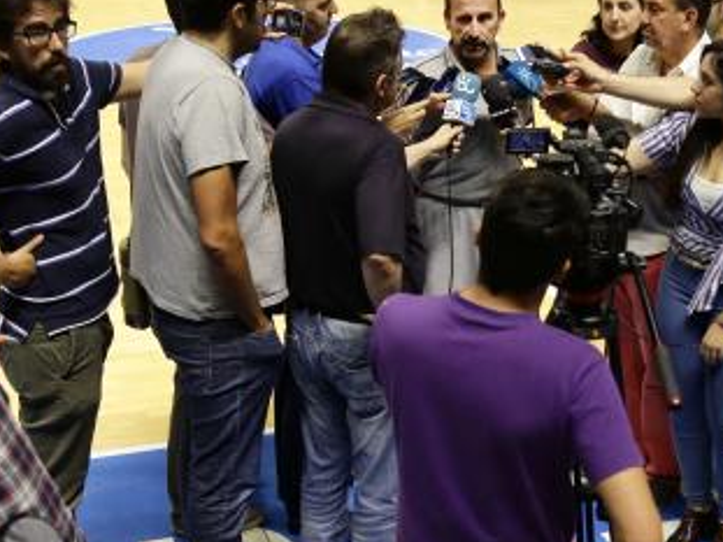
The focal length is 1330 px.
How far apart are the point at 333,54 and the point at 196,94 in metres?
0.41

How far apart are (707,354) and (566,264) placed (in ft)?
5.16

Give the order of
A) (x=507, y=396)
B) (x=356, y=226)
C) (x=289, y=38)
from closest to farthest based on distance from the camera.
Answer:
(x=507, y=396) < (x=356, y=226) < (x=289, y=38)

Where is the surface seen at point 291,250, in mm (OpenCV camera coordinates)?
(-195, -58, 3761)

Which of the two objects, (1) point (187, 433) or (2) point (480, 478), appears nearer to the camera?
(2) point (480, 478)

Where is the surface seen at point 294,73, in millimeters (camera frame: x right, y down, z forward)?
(-212, -628, 4293)

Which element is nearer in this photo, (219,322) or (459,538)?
(459,538)

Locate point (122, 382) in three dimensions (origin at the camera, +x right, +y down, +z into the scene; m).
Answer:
(-1.05, 0.49, 5.89)

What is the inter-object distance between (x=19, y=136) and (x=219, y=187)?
1.94 ft

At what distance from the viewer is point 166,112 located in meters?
3.45

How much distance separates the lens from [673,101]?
4.13 m

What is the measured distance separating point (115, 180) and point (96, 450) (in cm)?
326

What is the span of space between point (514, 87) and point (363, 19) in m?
0.64

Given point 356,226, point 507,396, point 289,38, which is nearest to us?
point 507,396

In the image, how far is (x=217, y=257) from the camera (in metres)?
3.44

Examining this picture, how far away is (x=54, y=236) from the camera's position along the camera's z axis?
3733mm

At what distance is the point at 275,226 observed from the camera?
3.71m

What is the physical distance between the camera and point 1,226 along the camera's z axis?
3711 mm

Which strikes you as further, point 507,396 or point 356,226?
point 356,226

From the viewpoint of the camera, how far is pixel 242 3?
11.6ft

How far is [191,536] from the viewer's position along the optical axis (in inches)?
150

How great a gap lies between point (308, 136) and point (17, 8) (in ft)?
2.68

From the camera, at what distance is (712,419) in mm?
4213
